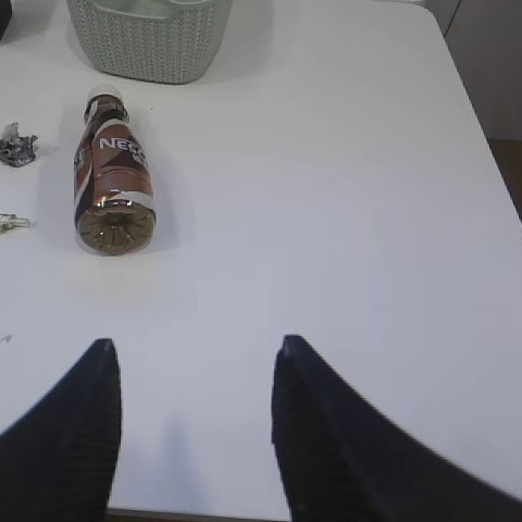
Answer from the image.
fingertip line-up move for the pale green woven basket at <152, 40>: Left 3cm; up 4cm
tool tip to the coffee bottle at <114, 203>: 25cm
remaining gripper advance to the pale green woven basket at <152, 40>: 43cm
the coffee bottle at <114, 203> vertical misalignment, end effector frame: Down 5cm
